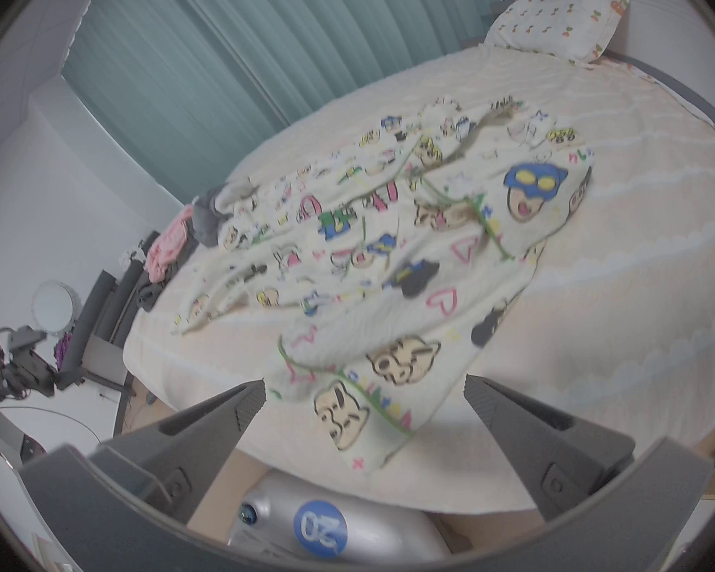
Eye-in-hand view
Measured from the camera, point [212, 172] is 1.70m away.
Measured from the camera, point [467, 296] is 0.13m away.
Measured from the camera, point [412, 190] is 0.21m away.
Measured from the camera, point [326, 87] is 1.10m away.
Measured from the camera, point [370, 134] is 0.35m away.
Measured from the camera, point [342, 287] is 0.19m away.
